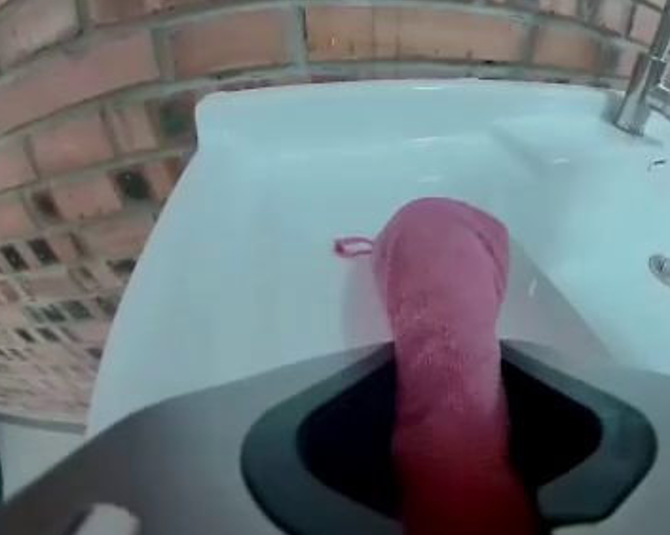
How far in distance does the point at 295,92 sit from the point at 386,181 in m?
0.119

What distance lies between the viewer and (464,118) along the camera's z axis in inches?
9.58

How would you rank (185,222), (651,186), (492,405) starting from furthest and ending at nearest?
(651,186)
(185,222)
(492,405)

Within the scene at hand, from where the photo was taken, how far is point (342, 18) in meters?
0.197

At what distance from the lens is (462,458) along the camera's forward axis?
0.078 meters

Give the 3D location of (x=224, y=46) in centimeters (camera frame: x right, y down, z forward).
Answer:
(-10.9, -18.0, 21.1)

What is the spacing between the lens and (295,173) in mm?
233

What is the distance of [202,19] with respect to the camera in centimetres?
19.2

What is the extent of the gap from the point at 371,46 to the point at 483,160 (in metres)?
0.152

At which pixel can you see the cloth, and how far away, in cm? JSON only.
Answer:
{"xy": [443, 287], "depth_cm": 8.8}

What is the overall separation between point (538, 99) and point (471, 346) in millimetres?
319

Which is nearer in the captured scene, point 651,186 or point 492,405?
point 492,405

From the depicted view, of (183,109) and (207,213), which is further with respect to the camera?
(183,109)

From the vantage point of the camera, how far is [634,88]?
0.582 ft

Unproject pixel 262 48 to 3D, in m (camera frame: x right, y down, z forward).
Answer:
(-0.076, -0.183, 0.215)

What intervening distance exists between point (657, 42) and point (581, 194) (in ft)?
0.788

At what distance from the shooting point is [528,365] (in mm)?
78

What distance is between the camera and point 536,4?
167 mm
